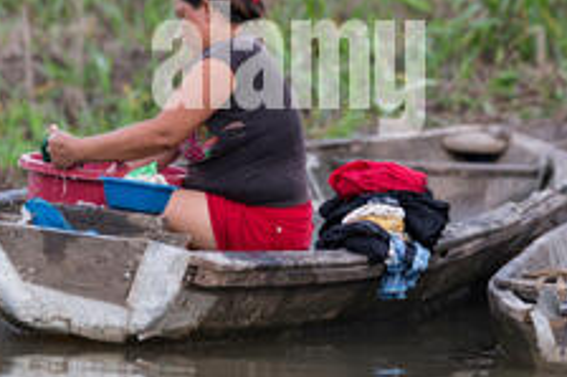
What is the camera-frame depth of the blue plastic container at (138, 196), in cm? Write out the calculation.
Edges: (103, 190), (169, 199)
True span across the view ≈ 23.0 cm
Apparent span = √((169 − 103)² + (199 − 190)²) = 67 px
Focal length ≈ 3740 px
Depth = focal length × true span ÷ apparent span = 3740 × 23.0 ÷ 67 = 1283.9 cm
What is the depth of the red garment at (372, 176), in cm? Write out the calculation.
Edges: (328, 180), (426, 175)
True span across the view ≈ 36.3 cm
Apparent span = √((426 − 328)² + (180 − 175)²) = 98 px
Depth = focal length × true span ÷ apparent span = 3740 × 36.3 ÷ 98 = 1385.3 cm
